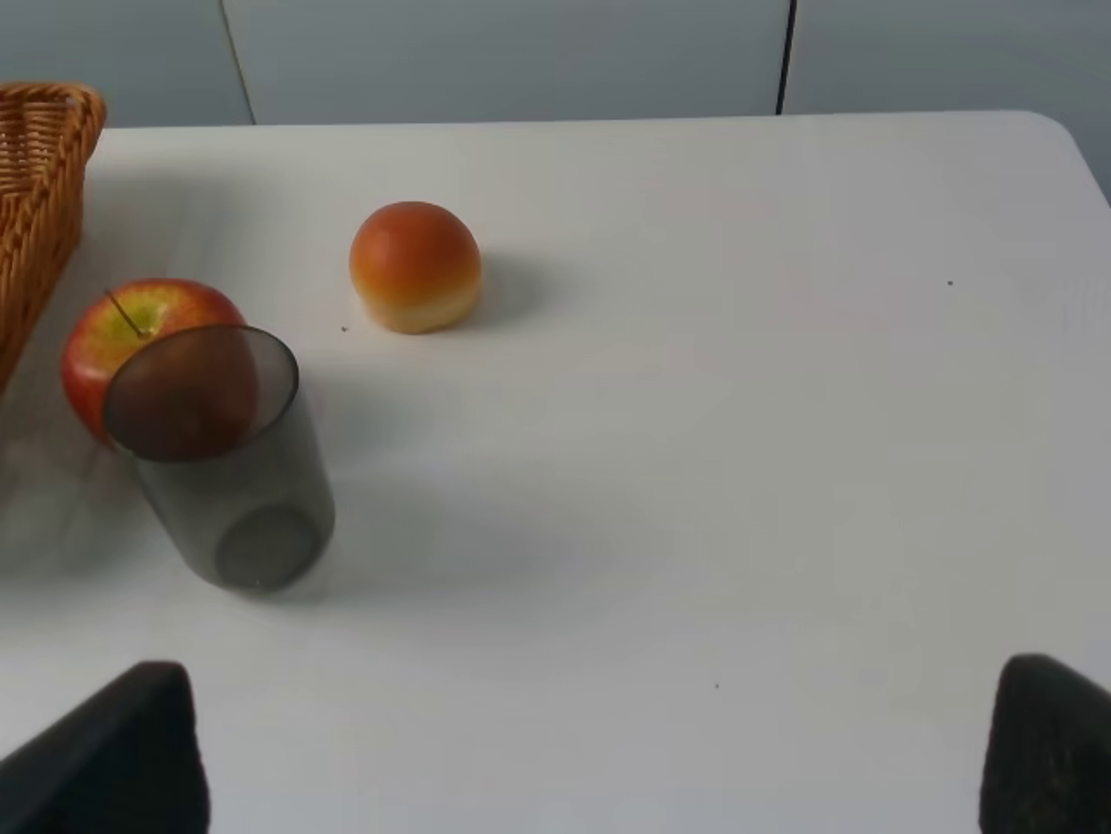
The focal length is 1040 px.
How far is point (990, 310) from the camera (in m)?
0.534
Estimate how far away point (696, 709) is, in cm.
39.2
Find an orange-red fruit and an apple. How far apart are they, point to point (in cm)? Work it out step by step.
Orange-red fruit: at (414, 264), depth ≈ 51.0 cm
Apple: at (138, 317), depth ≈ 44.9 cm
Offset across the image ≈ 11.4 cm
Depth offset = 51.0 - 44.9 = 6.1 cm
Total distance = √(offset across the image² + depth offset²) = √(11.4² + 6.1²) = 12.9 cm
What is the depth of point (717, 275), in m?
0.560
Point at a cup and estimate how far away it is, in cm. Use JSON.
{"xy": [235, 459], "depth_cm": 36.1}
